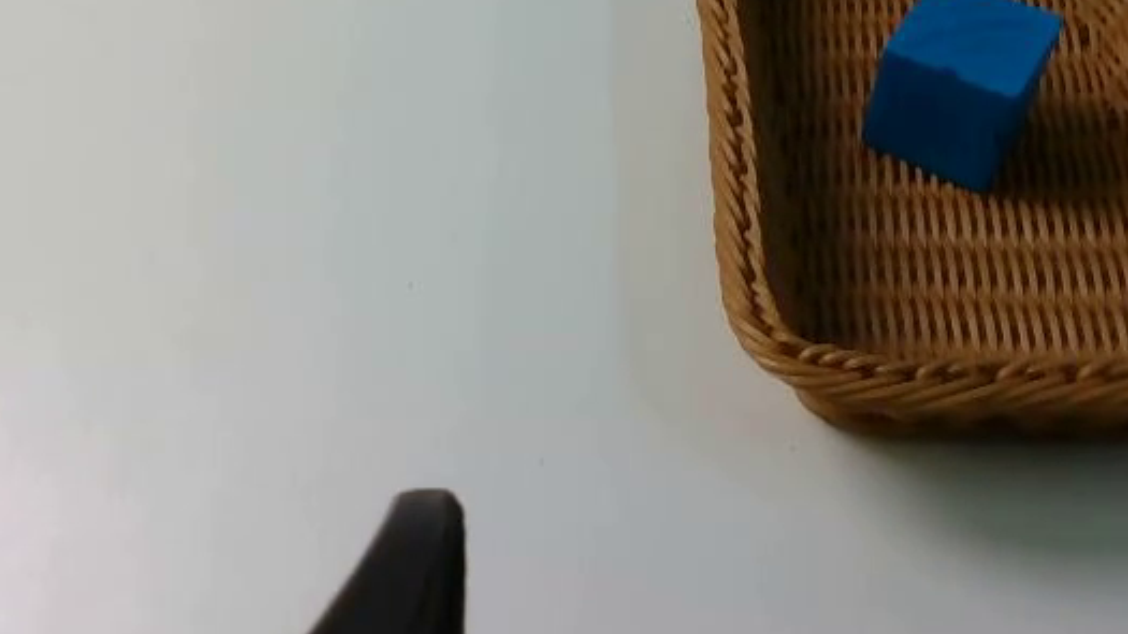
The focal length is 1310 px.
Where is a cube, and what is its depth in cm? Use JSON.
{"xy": [961, 82], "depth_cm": 47.5}
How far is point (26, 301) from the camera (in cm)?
51.1
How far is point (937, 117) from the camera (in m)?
0.493
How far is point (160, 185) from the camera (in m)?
0.547
